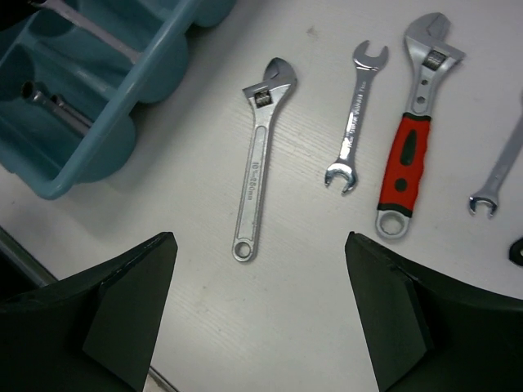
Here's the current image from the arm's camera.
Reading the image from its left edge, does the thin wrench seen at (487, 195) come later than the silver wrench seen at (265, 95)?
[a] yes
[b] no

[a]

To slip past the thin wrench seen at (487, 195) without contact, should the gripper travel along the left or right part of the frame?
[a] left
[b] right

[a]

